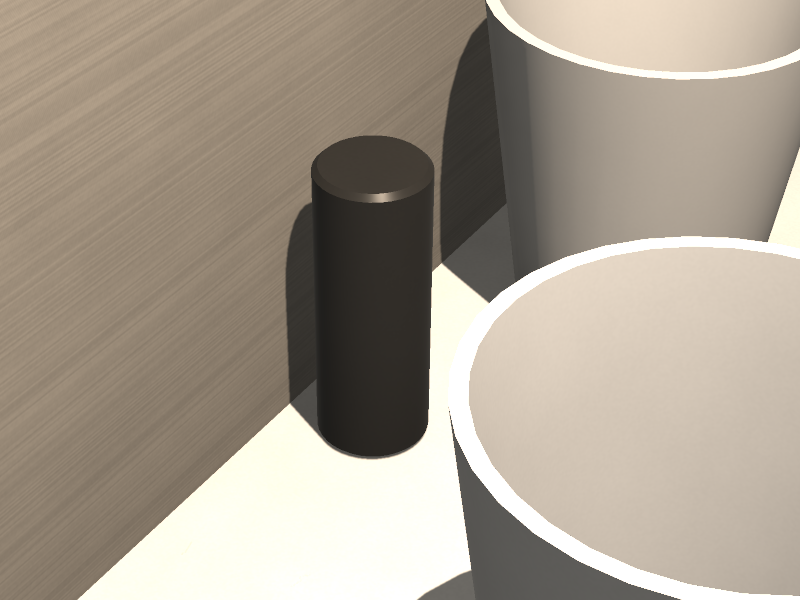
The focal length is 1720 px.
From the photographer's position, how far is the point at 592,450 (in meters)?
0.30

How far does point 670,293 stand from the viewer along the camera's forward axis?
0.946 feet

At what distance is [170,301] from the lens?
343mm

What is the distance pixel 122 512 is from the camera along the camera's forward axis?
1.160 ft

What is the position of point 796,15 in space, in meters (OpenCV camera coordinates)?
(0.091, -0.065, 0.395)

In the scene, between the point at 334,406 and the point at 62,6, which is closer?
the point at 62,6

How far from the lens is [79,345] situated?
0.32 meters

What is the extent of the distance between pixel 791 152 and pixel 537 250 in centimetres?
6.1

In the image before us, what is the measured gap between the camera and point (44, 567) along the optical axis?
336 millimetres

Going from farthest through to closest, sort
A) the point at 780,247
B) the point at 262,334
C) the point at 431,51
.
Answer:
1. the point at 431,51
2. the point at 262,334
3. the point at 780,247

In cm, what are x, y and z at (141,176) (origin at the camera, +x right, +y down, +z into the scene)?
(-4.8, -2.3, 32.1)

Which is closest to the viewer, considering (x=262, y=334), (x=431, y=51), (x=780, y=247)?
(x=780, y=247)

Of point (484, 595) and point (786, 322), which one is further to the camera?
point (786, 322)

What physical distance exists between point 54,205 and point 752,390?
0.411 feet

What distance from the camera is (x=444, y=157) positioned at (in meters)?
0.43

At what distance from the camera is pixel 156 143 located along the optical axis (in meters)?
0.32

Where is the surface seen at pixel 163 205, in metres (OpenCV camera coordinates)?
(-0.045, -0.018, 0.330)

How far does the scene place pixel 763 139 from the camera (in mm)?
366

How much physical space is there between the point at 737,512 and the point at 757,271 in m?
0.05

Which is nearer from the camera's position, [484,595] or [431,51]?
[484,595]

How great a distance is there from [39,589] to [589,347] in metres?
0.12

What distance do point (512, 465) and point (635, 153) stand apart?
10.3 cm

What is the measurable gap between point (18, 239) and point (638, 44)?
0.19 meters
